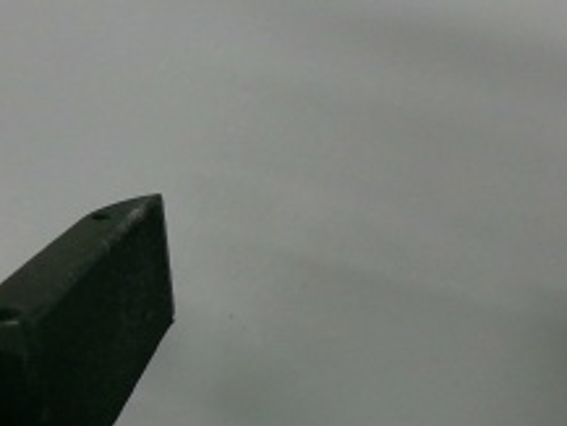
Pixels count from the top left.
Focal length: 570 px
| distance between the spot at pixel x=228, y=111 and the spot at pixel x=411, y=348 (centimetres) | 7.2 |
| the spot at pixel x=228, y=111/the spot at pixel x=364, y=299 farther from lens | spot at pixel x=228, y=111 |
| the spot at pixel x=142, y=419 depth estimate (centimetres) | 11.4 |
